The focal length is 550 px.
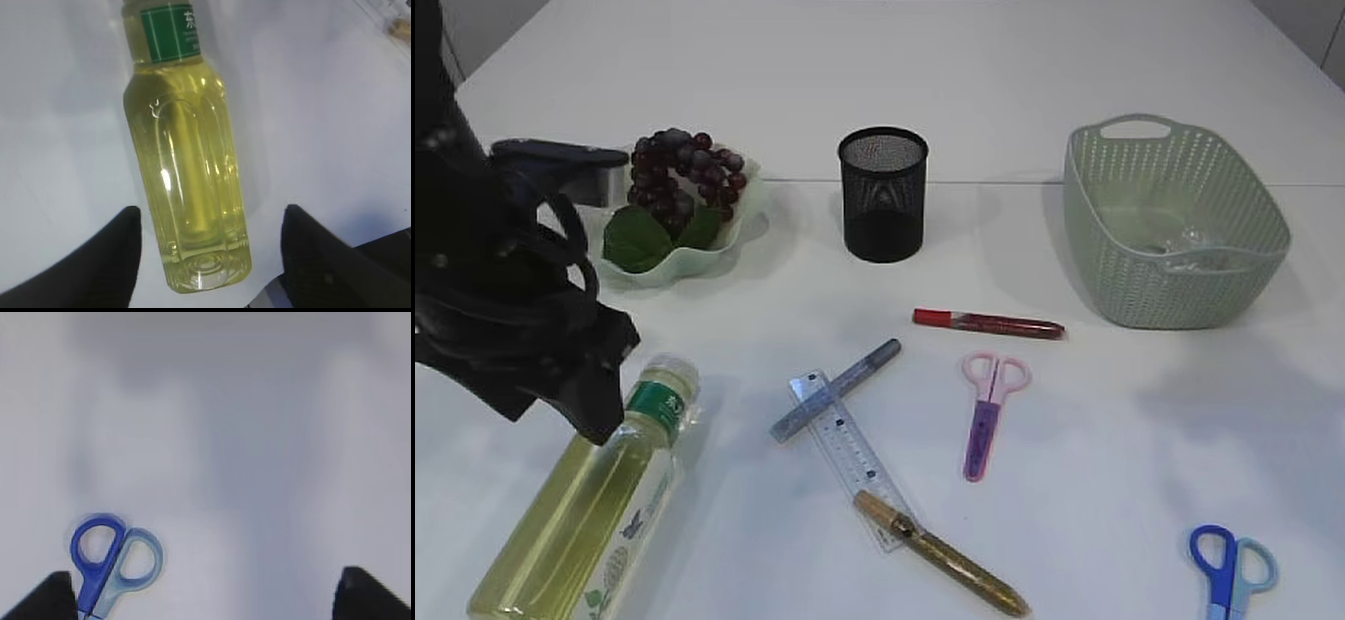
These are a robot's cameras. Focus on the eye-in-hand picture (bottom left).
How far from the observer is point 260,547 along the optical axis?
0.319 metres

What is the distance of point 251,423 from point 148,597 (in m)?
0.117

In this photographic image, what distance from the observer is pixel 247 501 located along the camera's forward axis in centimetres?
31.7

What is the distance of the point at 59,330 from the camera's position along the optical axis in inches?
12.16

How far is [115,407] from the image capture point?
12.30 inches

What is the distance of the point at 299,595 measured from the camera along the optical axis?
0.321m

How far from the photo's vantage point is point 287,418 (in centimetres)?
31.3

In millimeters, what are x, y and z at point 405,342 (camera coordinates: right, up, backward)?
(113, 69, -309)

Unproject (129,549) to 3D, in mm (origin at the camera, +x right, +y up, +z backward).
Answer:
(-44, -48, -316)

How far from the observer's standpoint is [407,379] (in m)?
0.311

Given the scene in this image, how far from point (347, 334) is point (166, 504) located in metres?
0.141

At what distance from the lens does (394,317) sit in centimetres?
30.8

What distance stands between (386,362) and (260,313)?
0.076m

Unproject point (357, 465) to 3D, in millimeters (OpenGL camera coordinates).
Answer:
(88, 0, -315)

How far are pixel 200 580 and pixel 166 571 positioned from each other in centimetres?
2.0

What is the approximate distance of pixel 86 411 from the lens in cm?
31.3

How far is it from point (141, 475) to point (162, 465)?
1.4 centimetres
